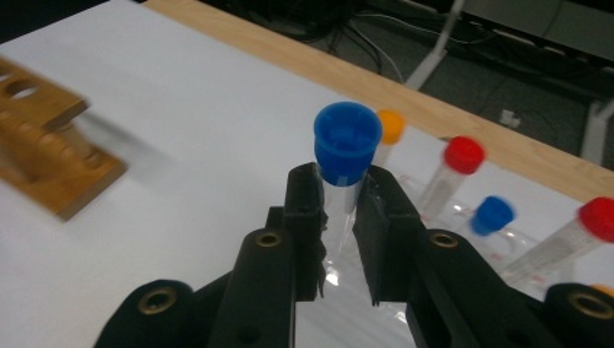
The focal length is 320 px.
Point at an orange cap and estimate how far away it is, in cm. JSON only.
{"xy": [391, 119], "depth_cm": 18.9}
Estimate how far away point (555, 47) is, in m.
1.662
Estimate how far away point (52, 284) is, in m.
0.232
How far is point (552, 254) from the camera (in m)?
0.180
